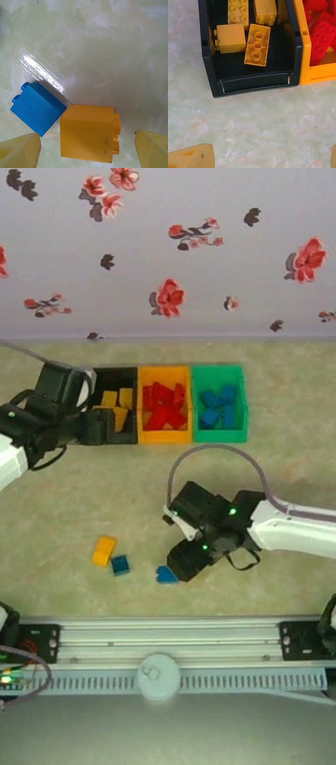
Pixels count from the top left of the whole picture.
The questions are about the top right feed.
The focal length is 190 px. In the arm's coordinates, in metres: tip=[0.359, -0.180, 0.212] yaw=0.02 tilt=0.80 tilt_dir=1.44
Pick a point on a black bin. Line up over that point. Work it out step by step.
Black bin: at (250, 85)
Going straight down, the gripper lands at: (252, 137)
Gap right in the picture ≈ -0.008 m
Gap up in the picture ≈ 0.068 m
Picture right, in the arm's axes = (cos(yaw), sin(yaw)) = (cos(0.02), sin(0.02)) = (1.000, 0.020)
Picture up, in the arm's axes = (-sin(yaw), cos(yaw)) = (-0.020, 1.000)
Move = gap right × picture right + gap up × picture up = -0.008 × (1.000, 0.020) + 0.068 × (-0.020, 1.000) = (-0.009, 0.068) m
Goal = tip + move = (0.359, -0.180) + (-0.009, 0.068) = (0.350, -0.112) m
Length of the move = √((-0.009)² + 0.068²) = 0.069 m
Lined up already (within 0.02 m)? 0.069 ≥ 0.02, so no
